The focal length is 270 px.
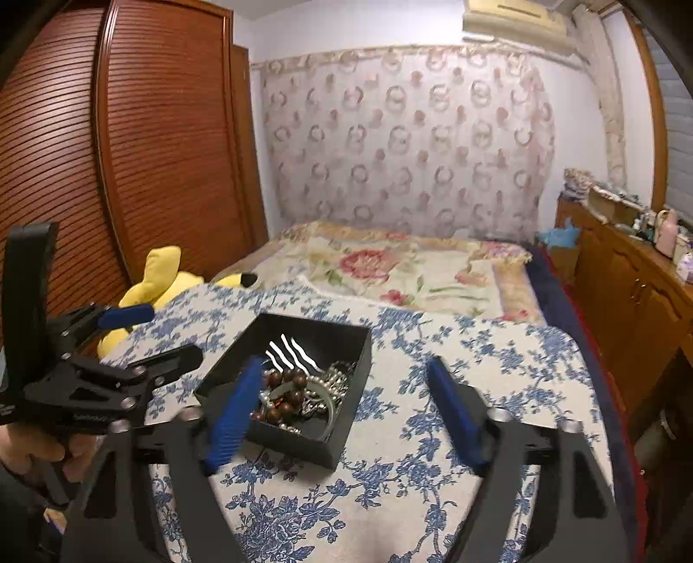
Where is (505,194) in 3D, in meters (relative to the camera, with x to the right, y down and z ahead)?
(1.202, -0.732, 1.642)

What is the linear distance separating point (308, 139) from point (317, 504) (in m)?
2.252

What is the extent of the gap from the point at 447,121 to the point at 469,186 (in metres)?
0.520

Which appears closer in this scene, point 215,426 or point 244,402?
point 215,426

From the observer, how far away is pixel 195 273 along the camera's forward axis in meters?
1.036

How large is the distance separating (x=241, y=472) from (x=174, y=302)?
0.378 metres

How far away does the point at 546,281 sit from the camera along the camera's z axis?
893 millimetres

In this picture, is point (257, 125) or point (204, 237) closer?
point (204, 237)

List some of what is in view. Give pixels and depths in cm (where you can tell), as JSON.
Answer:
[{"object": "pale bangle", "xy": [329, 405]}, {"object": "black open box", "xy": [338, 435], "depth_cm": 18.0}, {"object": "slatted wooden wardrobe", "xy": [130, 173], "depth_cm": 62.6}, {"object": "brown bead bracelet", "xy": [288, 386]}]

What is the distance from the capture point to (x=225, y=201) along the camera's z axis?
1.150 metres

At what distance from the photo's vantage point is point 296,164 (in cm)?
203.4

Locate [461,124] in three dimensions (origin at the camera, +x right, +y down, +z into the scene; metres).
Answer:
(0.840, -1.215, 1.513)

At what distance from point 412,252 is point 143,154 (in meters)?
1.217

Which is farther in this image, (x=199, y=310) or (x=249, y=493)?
(x=199, y=310)

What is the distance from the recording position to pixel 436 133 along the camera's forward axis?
5.295 ft

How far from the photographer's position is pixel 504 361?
26.7 centimetres

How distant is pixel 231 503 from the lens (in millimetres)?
155

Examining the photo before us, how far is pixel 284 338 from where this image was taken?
29.0 cm
